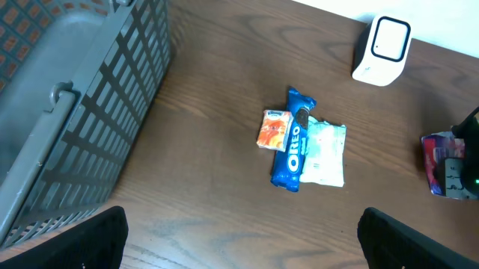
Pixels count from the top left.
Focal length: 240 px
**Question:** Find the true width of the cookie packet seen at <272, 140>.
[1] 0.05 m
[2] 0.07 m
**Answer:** 1

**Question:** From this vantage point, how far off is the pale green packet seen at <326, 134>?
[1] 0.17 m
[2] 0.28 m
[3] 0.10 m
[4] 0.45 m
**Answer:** 4

